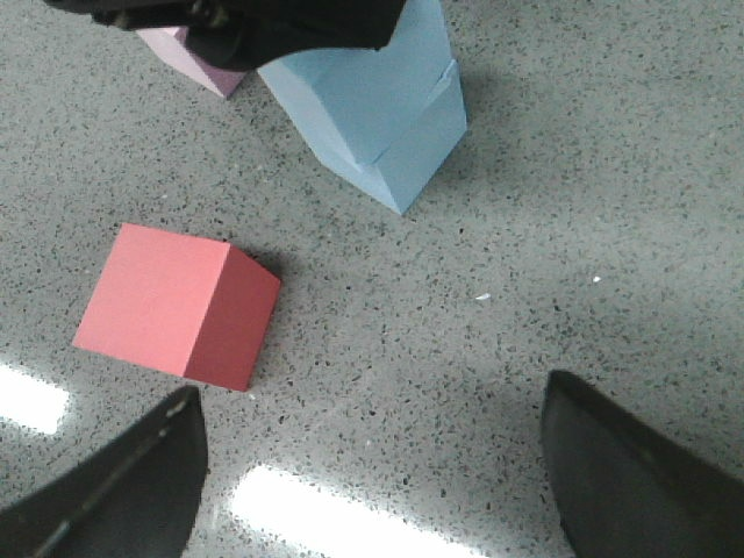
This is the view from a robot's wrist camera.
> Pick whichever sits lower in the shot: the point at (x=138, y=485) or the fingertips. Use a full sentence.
In the shot, the point at (x=138, y=485) appears lower than the fingertips.
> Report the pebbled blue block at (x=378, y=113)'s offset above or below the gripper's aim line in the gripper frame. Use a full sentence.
The up/down offset of the pebbled blue block at (x=378, y=113) from the tool axis, in the gripper's own frame, is 4.7cm up.
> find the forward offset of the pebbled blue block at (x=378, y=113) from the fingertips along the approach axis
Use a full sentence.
The remaining forward travel before the fingers are even with the pebbled blue block at (x=378, y=113) is 13.8cm.
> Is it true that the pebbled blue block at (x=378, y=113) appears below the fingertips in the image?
No.
